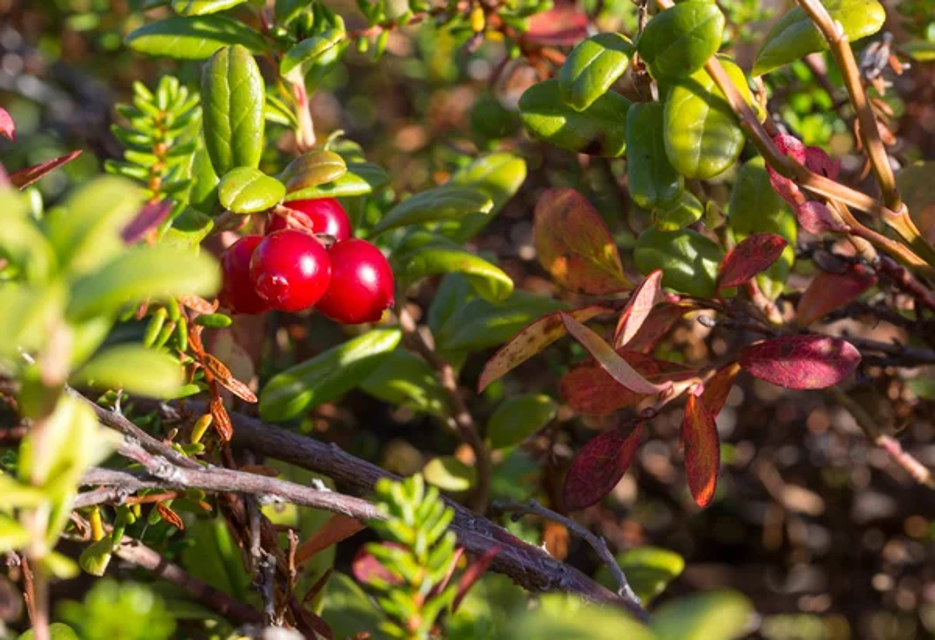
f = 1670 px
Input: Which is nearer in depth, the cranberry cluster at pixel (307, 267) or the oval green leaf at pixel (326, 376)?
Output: The cranberry cluster
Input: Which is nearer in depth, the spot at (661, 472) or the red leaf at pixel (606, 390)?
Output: The red leaf at pixel (606, 390)
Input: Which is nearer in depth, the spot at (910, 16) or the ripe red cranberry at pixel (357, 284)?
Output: The ripe red cranberry at pixel (357, 284)
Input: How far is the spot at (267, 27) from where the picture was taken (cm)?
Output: 17.5 cm
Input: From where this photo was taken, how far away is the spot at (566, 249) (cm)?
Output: 16.8 cm
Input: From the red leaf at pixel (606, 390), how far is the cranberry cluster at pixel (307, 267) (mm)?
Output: 31 mm
